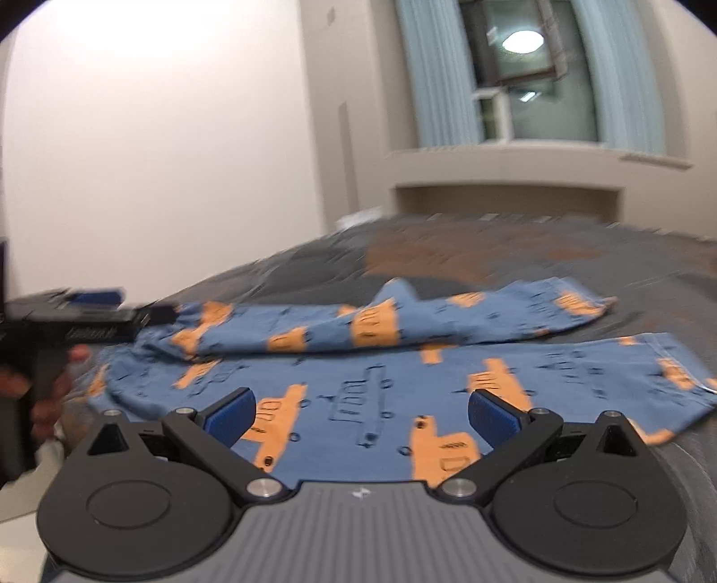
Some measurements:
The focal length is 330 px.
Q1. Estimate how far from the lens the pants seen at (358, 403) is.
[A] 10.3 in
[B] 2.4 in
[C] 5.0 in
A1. [A]

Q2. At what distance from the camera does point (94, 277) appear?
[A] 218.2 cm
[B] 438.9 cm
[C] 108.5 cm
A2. [C]

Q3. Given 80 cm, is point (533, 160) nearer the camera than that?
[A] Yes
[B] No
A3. [B]

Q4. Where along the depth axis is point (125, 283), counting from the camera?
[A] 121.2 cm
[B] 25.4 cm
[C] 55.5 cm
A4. [A]

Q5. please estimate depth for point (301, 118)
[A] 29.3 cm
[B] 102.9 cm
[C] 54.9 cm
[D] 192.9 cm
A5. [D]

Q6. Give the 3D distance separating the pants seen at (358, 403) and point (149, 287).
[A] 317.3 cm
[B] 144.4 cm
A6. [B]

